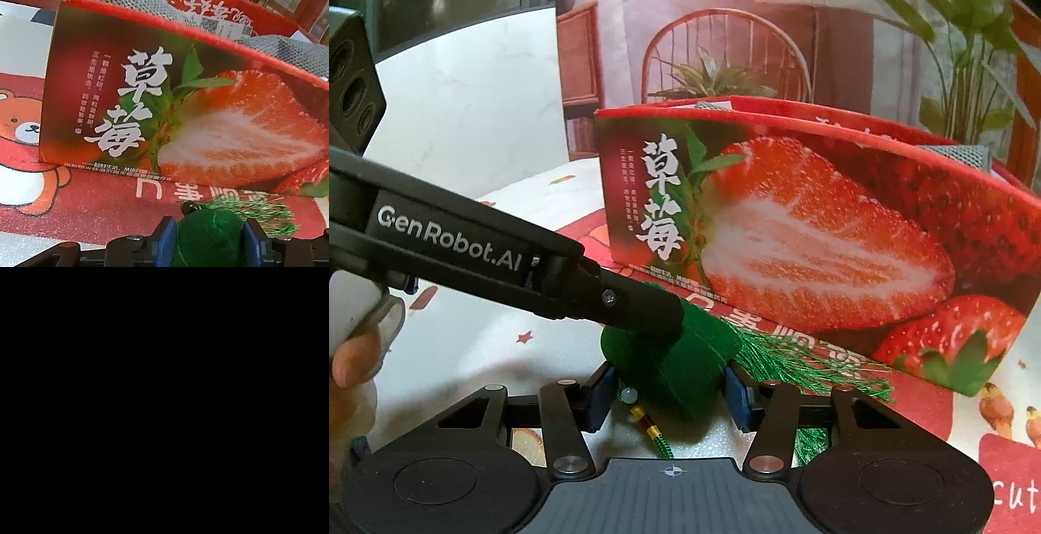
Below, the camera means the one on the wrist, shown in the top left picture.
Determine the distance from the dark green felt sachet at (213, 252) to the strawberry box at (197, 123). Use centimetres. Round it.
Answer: 9
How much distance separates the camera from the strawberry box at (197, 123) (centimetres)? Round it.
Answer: 21
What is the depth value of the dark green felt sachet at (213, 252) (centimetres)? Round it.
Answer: 14
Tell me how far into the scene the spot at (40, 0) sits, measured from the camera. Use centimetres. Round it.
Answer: 56
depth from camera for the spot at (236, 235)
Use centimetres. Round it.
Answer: 14
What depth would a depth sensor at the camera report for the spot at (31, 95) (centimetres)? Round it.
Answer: 27
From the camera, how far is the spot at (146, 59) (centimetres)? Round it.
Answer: 17
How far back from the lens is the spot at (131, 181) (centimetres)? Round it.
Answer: 24
